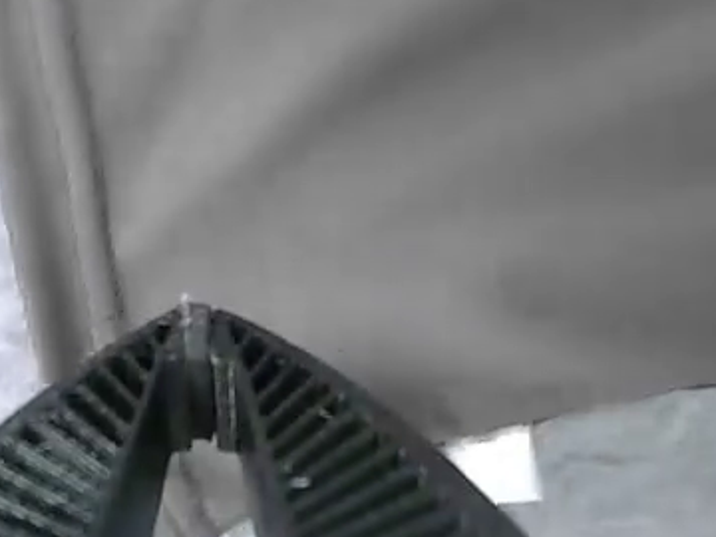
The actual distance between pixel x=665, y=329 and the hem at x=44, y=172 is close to 5.2 inches.
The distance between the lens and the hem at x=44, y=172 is 6.9 inches.
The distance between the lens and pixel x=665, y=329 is 7.8 inches.
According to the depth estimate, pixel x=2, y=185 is 6.9 inches from the camera.
